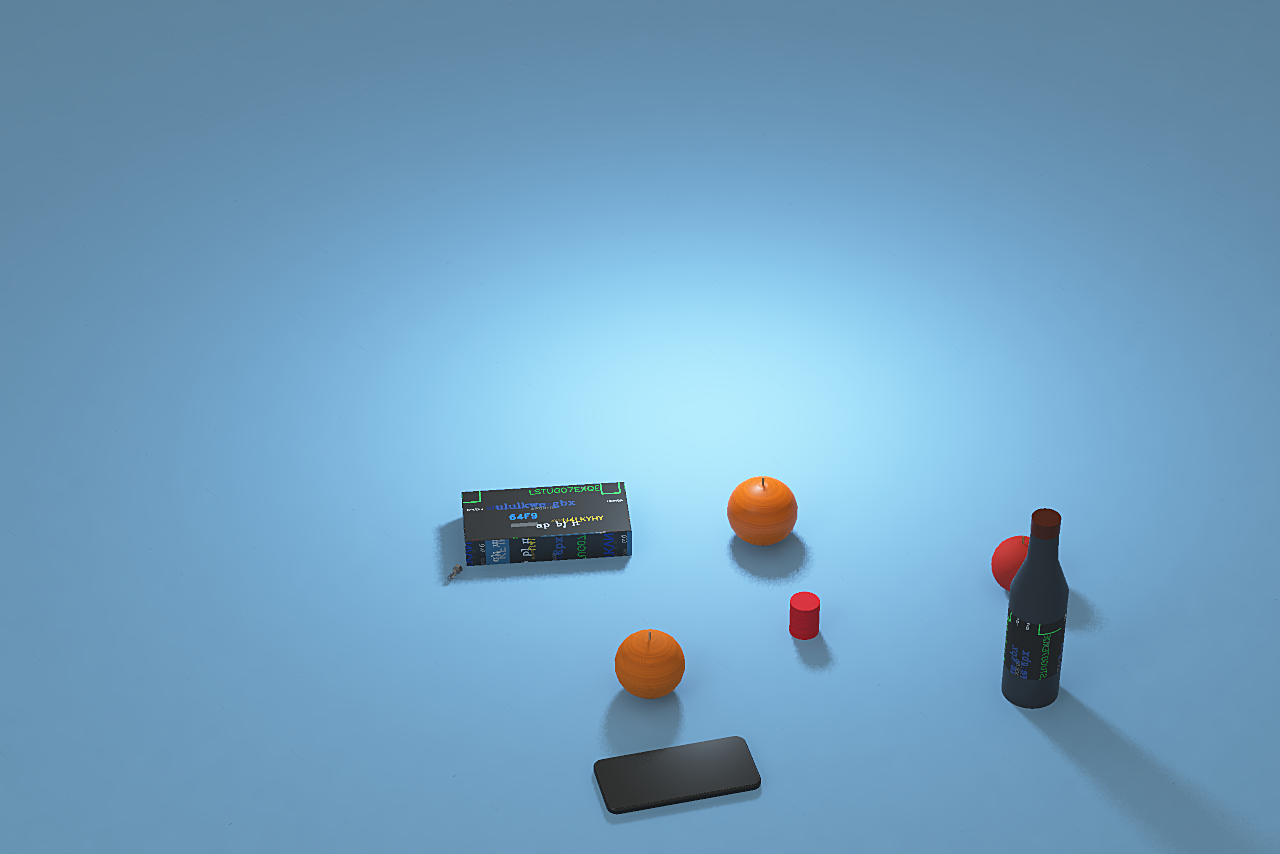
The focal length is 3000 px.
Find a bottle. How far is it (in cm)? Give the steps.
Pixel: (1036, 619)
Opposite edges: (1008, 605), (1066, 611)
Size in the image = sqrt((1066 - 1008)**2 + (611 - 605)**2) = 58 px
Actual size ~ 5.9 cm
Depth = focal length * actual size / size in the image = 3000 * 5.9 / 58 = 305.2 cm
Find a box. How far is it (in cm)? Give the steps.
Pixel: (546, 524)
Opposite edges: (464, 529), (629, 518)
Size in the image = sqrt((629 - 464)**2 + (529 - 518)**2) = 165 px
Actual size ~ 18.3 cm
Depth = focal length * actual size / size in the image = 3000 * 18.3 / 165 = 332.7 cm
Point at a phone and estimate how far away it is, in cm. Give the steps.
Pixel: (676, 775)
Opposite edges: (600, 788), (753, 761)
Size in the image = sqrt((753 - 600)**2 + (788 - 761)**2) = 155 px
Actual size ~ 16.0 cm
Depth = focal length * actual size / size in the image = 3000 * 16.0 / 155 = 309.7 cm
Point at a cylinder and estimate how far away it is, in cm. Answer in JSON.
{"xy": [804, 615], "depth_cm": 321.3}
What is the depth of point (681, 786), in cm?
303.9
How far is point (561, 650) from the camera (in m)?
3.222
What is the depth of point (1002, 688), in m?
3.160
